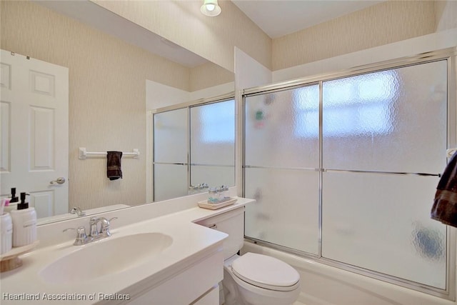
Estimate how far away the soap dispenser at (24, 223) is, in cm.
70.2
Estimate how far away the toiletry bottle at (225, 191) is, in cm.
164.2
